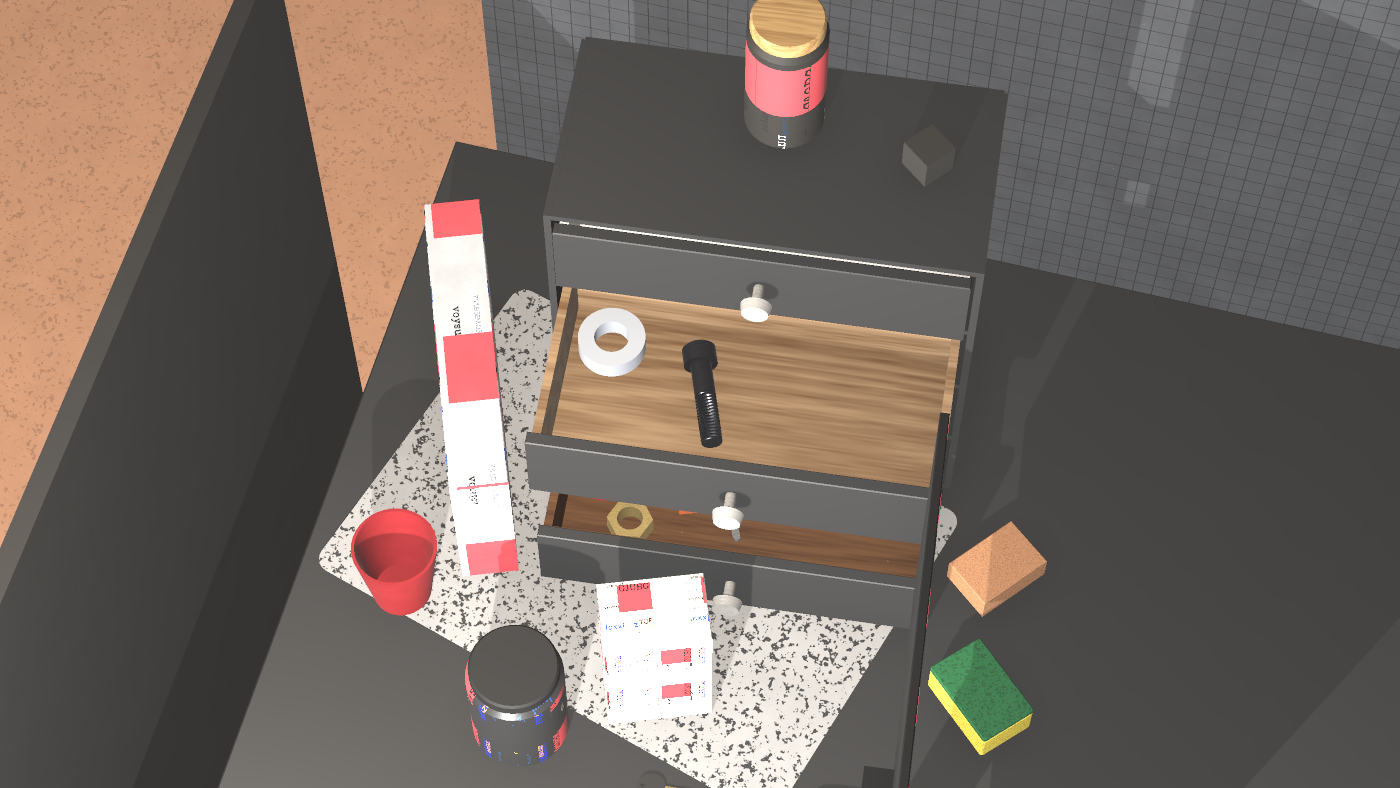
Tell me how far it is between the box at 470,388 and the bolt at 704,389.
roughly 0.7 ft
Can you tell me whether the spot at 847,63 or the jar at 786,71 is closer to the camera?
the jar at 786,71
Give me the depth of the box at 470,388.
roughly 8.8 ft
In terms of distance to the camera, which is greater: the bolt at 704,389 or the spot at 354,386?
the spot at 354,386
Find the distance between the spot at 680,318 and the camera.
roughly 8.9 ft
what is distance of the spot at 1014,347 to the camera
roughly 9.6 ft
